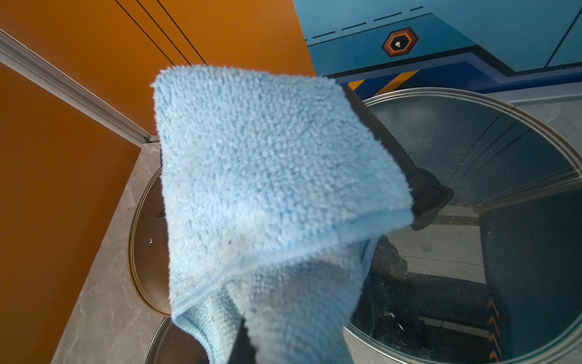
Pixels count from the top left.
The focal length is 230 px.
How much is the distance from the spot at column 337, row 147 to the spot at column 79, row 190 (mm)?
781 mm
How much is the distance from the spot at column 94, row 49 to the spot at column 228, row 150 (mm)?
587 mm
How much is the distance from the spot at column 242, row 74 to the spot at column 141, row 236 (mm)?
479 mm
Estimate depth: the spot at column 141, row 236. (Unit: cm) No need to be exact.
44 cm
